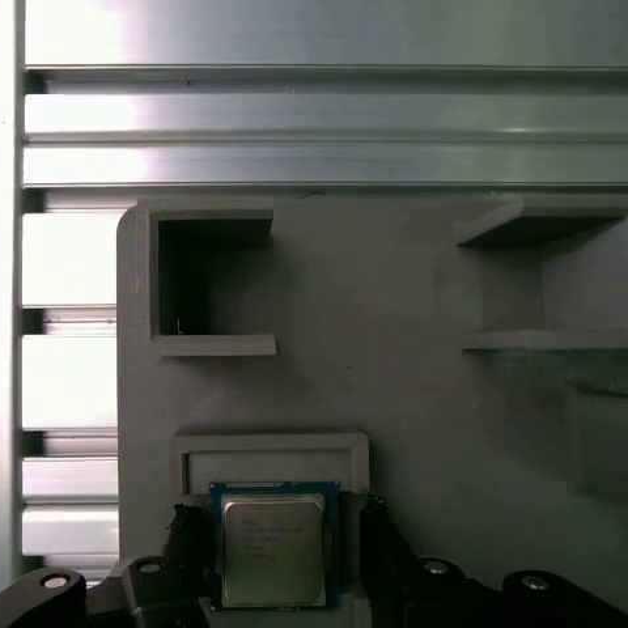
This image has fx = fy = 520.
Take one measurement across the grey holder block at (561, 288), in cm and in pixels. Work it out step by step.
Real size ≈ 3.8 cm
Edges: (561, 195), (561, 348)
Size in pixels = 348 - 195 = 153 px
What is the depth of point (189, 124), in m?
0.172
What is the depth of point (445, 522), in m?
0.161
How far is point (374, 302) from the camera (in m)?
0.163
